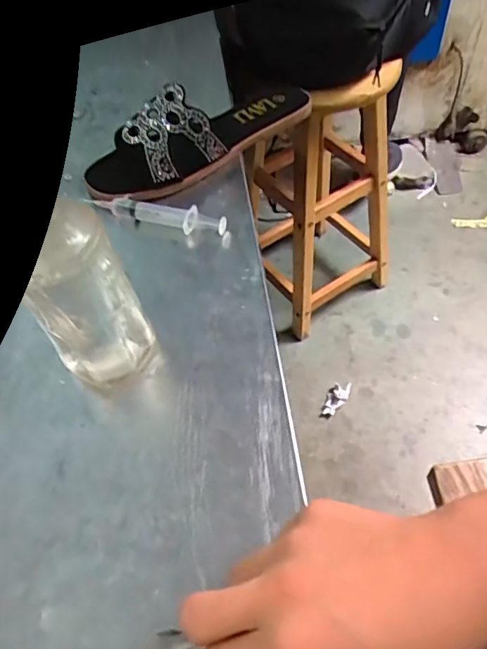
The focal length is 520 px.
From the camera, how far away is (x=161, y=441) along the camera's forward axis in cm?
35.9

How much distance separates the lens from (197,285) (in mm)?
434

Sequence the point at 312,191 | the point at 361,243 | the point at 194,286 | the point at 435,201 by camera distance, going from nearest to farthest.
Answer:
the point at 194,286 < the point at 312,191 < the point at 361,243 < the point at 435,201

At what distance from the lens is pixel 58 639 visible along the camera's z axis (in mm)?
294

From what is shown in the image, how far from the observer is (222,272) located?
17.55 inches

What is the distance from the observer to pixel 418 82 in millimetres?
1377

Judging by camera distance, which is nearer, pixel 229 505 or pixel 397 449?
pixel 229 505

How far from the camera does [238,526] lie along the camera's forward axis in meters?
0.322

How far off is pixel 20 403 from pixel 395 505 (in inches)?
34.43

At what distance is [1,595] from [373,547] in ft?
0.714

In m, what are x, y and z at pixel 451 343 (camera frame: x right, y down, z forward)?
(0.503, 0.047, 1.256)

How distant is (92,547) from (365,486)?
85.4cm

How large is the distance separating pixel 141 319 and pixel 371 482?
2.806 ft

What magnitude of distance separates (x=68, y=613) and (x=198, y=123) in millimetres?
398

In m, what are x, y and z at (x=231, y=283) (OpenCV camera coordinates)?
(-0.010, -0.034, 0.435)

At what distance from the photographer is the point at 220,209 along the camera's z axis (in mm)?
481

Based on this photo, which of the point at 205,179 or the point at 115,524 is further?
the point at 205,179

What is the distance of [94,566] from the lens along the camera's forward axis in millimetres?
315

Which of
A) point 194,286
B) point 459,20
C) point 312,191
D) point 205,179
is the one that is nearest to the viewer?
point 194,286

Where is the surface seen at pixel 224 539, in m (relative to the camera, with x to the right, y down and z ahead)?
(-0.012, 0.132, 0.318)

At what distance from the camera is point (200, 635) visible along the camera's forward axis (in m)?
0.245

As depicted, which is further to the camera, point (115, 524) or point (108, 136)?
point (108, 136)

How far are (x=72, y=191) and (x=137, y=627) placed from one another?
0.395 m
